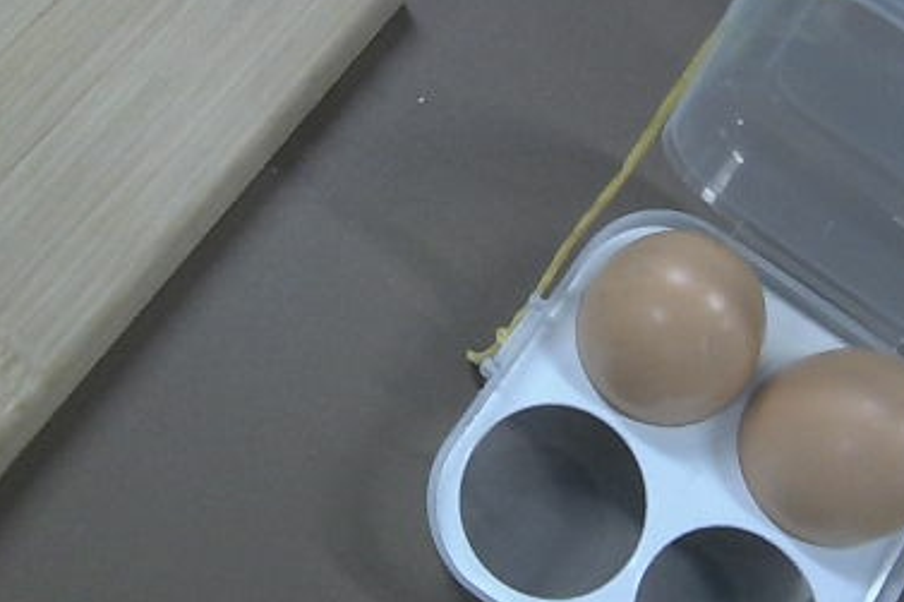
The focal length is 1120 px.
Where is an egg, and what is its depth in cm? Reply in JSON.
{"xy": [672, 312], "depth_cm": 24.0}
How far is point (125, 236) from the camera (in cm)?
26.9
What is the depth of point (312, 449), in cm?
27.5
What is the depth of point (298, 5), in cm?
29.5
